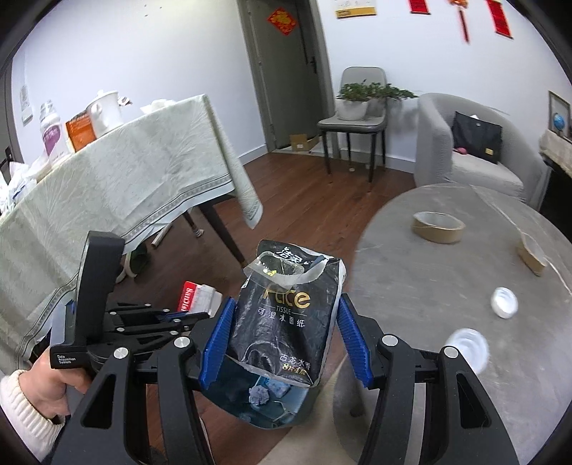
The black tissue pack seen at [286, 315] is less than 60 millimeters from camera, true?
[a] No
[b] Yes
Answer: a
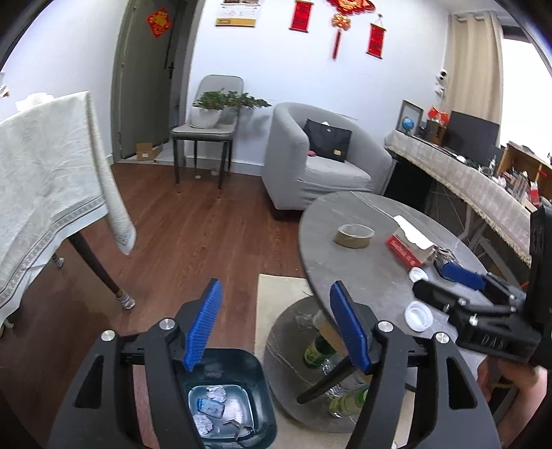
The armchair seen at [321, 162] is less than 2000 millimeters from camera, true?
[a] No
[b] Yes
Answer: b
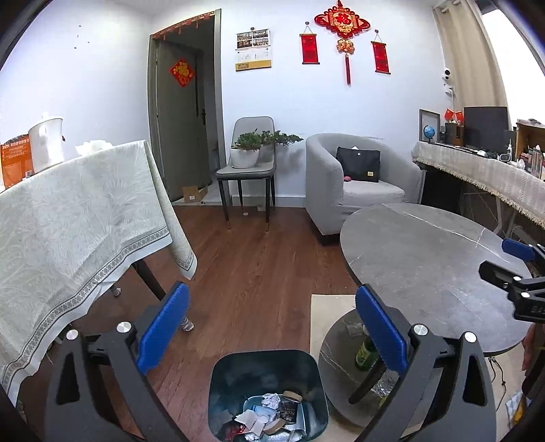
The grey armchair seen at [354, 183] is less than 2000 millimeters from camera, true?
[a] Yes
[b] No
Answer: a
